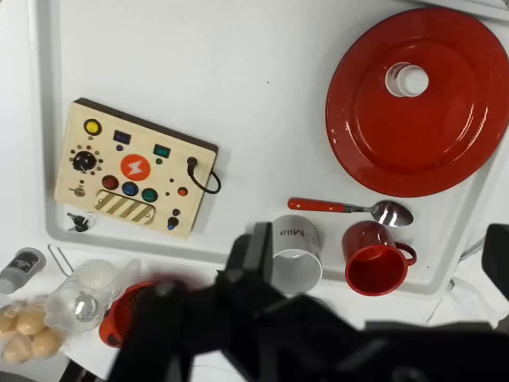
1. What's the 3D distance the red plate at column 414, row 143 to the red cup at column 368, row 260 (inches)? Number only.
8.1
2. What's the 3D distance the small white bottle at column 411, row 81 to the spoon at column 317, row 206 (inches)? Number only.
9.1
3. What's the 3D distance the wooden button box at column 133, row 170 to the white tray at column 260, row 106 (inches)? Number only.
7.8
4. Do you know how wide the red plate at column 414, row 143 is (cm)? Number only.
25.9
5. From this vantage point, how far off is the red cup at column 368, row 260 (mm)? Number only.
643
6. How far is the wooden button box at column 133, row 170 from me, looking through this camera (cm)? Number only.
54.3
